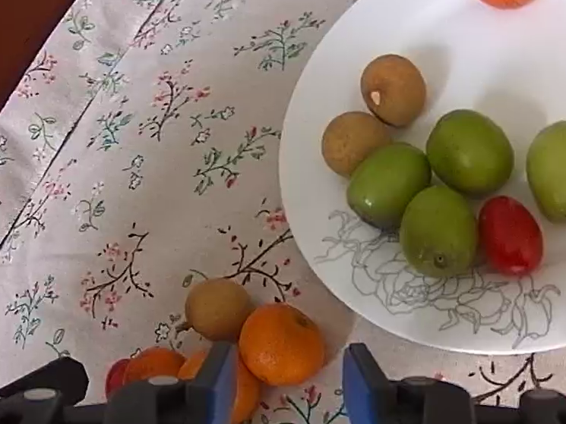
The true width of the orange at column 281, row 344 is 2.9 cm.
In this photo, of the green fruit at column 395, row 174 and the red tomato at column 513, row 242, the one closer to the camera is the red tomato.
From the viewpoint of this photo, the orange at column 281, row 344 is 19.7 cm away.
